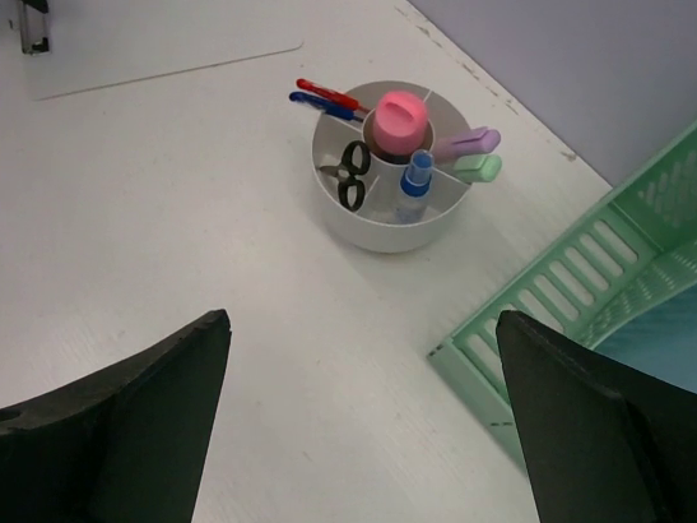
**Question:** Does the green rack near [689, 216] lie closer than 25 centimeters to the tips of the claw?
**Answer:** no

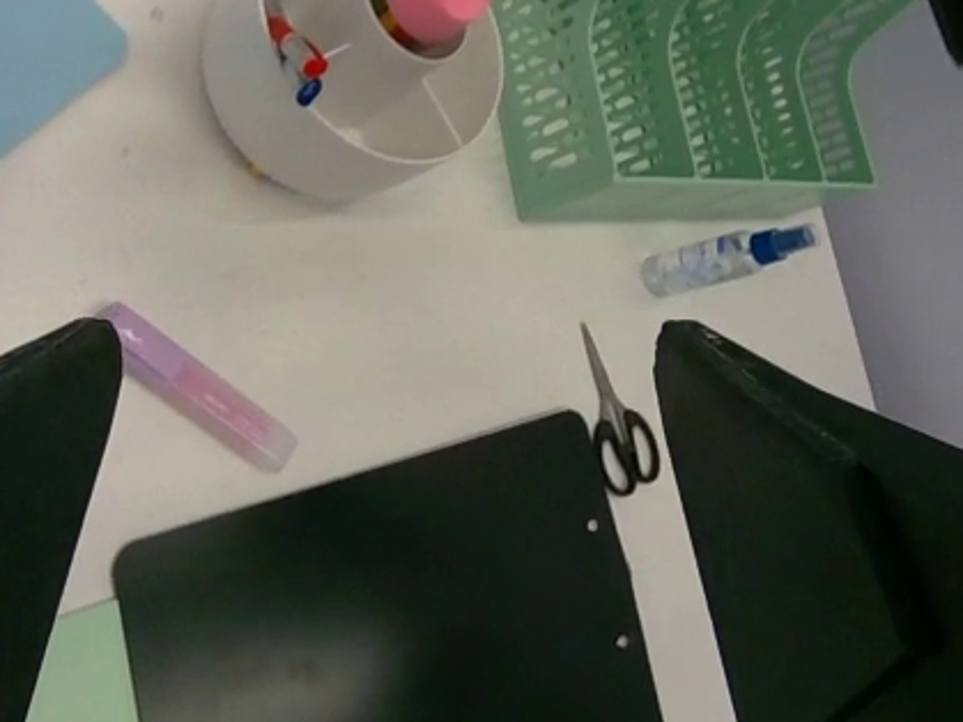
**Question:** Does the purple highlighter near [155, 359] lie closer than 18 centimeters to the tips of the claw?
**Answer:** no

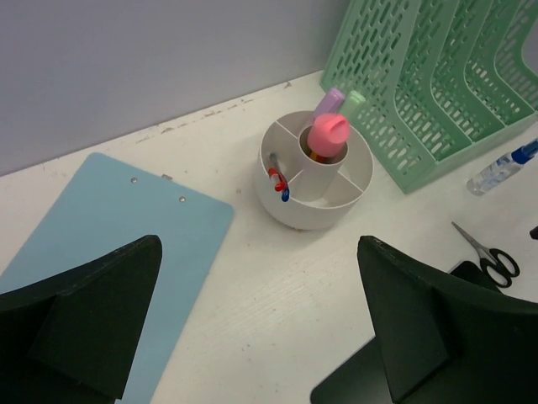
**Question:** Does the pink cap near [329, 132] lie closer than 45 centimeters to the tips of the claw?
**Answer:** yes

